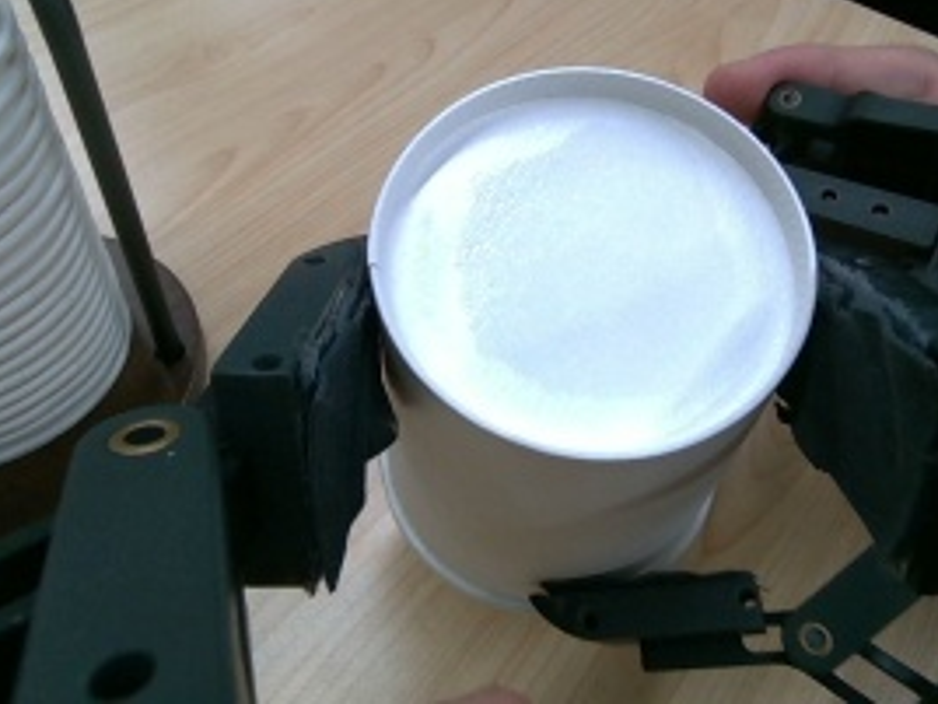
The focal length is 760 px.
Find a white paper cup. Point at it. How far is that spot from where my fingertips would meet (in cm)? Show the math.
Where the fingertips would meet: pixel (576, 327), depth ≈ 11.2 cm
White paper cup: pixel (593, 257), depth ≈ 9.7 cm
Ahead = object depth - fingertip depth = 9.7 - 11.2 = -1.5 cm
Right of the fingertips ≈ 0.1 cm
Down from the fingertips ≈ -1.0 cm
Distance = √(ahead² + right² + down²) = √((-1.5)² + 0.1² + (-1.0)²) = 1.8 cm
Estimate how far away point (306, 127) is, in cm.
30.8
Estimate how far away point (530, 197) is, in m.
0.101
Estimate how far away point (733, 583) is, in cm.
12.7
